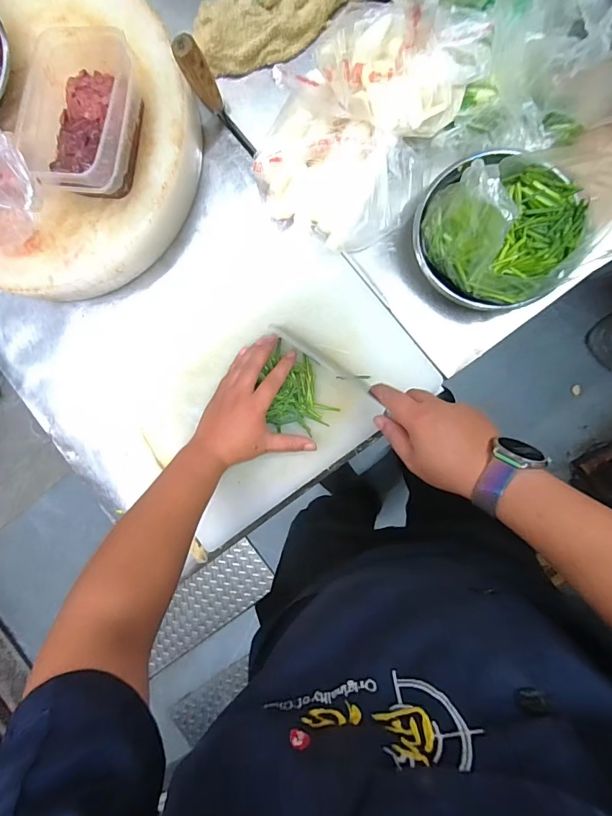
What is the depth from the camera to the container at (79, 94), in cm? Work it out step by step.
Opposite edges: (80, 26), (81, 195)
Physical size across the line of sight ≈ 19.8 cm
Size in pixels = √((81 - 80)² + (195 - 26)²) = 169 px
Focal length ≈ 410 px
Distance = focal length · physical size / size in pixels = 410 · 19.8 / 169 = 48.0 cm
